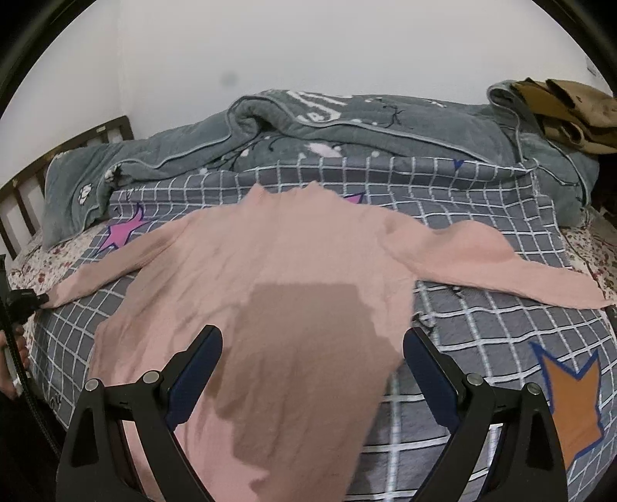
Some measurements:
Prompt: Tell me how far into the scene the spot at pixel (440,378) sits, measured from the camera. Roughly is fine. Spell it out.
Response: seventy millimetres

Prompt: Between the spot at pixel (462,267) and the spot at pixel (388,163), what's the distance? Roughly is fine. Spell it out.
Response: two hundred thirty-eight millimetres

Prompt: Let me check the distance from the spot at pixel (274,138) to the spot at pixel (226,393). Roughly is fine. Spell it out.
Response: four hundred sixty-eight millimetres

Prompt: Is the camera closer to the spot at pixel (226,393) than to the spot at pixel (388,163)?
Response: yes

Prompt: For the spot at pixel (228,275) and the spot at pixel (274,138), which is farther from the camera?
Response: the spot at pixel (274,138)

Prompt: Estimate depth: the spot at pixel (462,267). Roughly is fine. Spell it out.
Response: two hundred thirty-three millimetres

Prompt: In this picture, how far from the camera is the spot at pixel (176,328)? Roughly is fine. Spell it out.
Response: two hundred one millimetres

